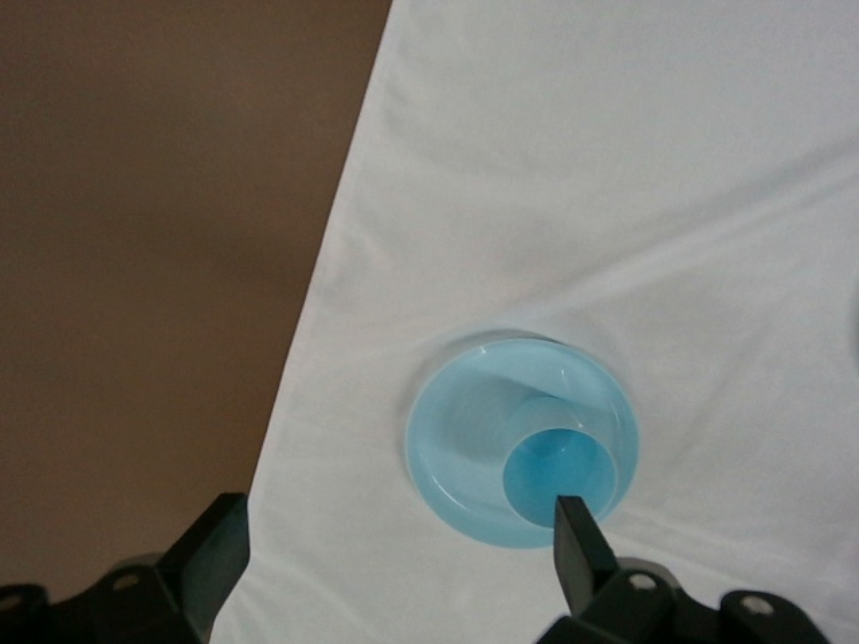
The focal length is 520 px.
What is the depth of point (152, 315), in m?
0.436
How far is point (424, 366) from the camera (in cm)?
42.2
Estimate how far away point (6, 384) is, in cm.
46.7
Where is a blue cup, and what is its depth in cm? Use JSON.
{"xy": [524, 423], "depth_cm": 42.0}
